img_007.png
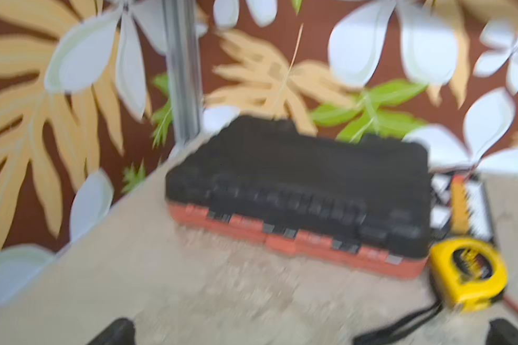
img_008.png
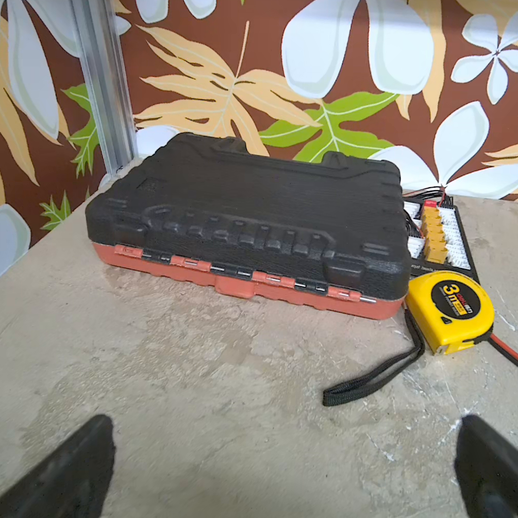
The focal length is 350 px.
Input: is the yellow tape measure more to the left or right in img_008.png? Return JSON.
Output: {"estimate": "right"}
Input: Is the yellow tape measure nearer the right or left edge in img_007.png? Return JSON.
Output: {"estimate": "right"}
